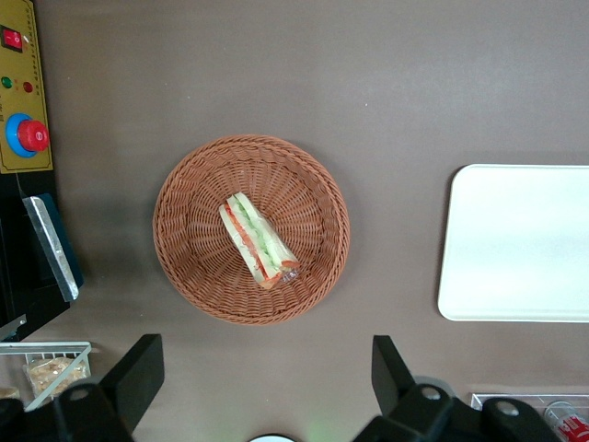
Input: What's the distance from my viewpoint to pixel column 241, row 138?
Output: 0.494 m
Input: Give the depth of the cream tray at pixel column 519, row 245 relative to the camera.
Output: 0.580 m
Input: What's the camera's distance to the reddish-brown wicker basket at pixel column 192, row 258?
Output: 0.581 m
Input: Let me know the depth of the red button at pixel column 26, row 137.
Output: 0.484 m
